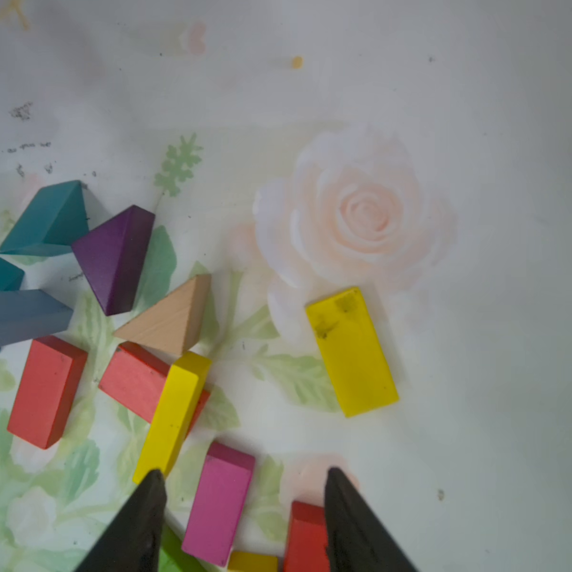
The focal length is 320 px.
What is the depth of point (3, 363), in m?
0.22
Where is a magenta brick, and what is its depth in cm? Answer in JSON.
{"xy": [220, 501], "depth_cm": 18.6}
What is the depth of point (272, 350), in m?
0.19
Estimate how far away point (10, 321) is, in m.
0.16
